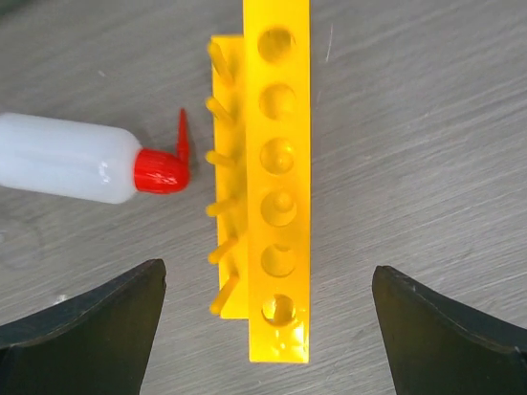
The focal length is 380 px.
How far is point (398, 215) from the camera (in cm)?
31.2
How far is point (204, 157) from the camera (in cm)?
31.7
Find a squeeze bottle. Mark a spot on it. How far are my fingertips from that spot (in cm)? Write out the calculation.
Where the fingertips would meet: pixel (266, 274), depth ~ 14.9 cm
Squeeze bottle: pixel (33, 153), depth ~ 27.1 cm
Forward = object depth - fingertip depth = 27.1 - 14.9 = 12.2 cm
Right of the fingertips ~ -17.3 cm
Down from the fingertips ~ -7.3 cm
Distance = sqrt(forward**2 + right**2 + down**2) = sqrt(12.2**2 + (-17.3)**2 + (-7.3)**2) = 22.4 cm
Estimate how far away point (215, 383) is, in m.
0.341
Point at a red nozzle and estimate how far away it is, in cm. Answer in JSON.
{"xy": [161, 172], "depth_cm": 27.7}
